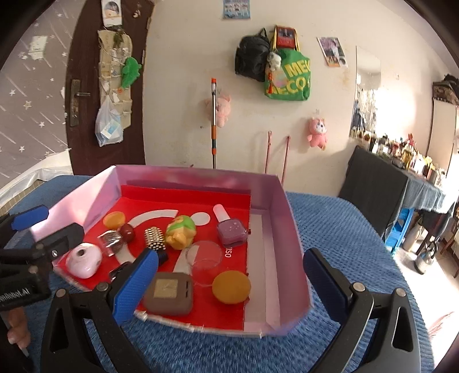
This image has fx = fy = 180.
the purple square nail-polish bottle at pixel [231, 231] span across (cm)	3.3
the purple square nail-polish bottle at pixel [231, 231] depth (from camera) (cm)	22.6
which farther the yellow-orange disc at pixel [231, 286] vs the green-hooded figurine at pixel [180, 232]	green-hooded figurine
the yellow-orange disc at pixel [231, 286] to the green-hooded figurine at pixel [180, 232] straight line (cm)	9.1
